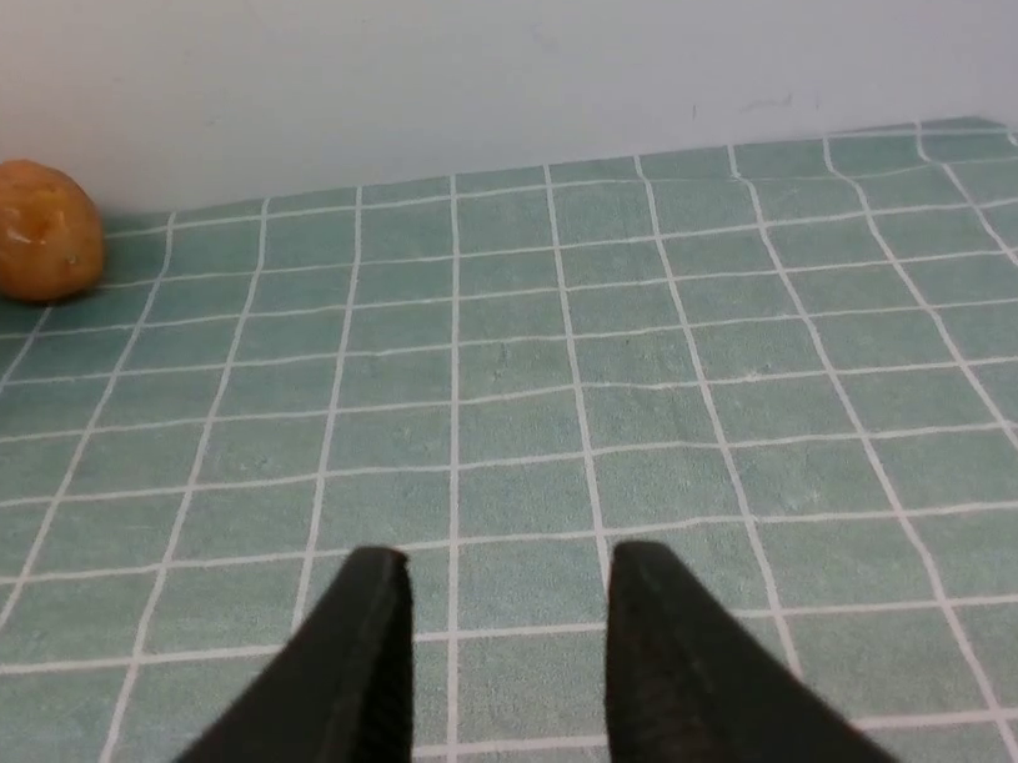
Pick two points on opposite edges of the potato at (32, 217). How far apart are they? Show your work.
Actual size ≈ 6.1 cm
Edge pixels: (6, 295), (50, 168)
Size in pixels = sqrt((50 - 6)^2 + (295 - 168)^2) = 134 px
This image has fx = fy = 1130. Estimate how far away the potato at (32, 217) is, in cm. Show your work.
Distance from the camera = focal length * actual size / size in pixels = 1130 * 6.1 / 134 = 51.4 cm
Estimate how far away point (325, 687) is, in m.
0.086
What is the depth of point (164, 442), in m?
0.427
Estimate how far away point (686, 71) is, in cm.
55.6
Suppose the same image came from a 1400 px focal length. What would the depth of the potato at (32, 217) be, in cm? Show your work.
Distance from the camera = focal length * actual size / size in pixels = 1400 * 6.1 / 134 = 63.7 cm
